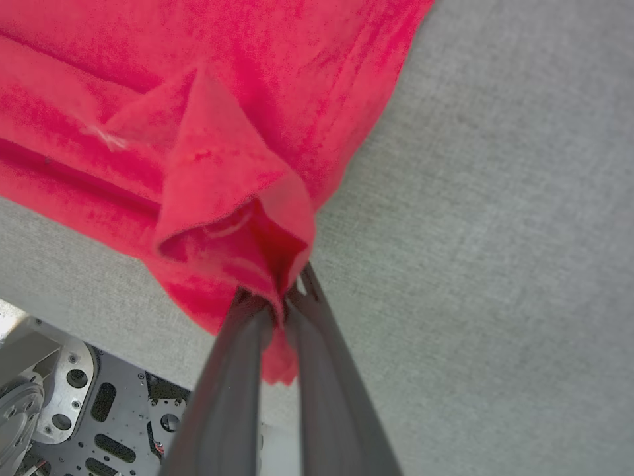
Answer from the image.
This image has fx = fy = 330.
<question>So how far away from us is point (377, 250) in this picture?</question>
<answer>About 5.0 inches</answer>
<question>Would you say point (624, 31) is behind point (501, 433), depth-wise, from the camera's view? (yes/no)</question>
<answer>No</answer>
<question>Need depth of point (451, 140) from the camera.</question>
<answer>About 4.6 inches</answer>
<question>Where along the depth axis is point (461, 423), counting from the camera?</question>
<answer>About 5.7 inches</answer>
